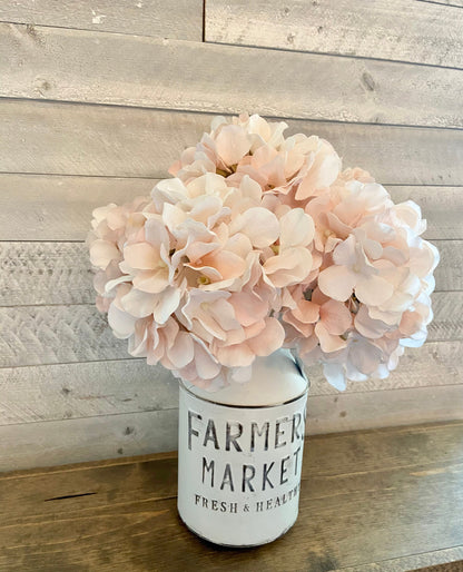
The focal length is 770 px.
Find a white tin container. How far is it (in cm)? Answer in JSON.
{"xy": [243, 455], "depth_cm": 71.6}
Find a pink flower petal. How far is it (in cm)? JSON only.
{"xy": [257, 226], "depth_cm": 61.4}
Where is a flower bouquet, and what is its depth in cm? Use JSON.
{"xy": [262, 288], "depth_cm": 61.7}
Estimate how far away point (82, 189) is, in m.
0.823
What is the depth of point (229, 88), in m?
0.844
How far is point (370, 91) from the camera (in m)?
0.898
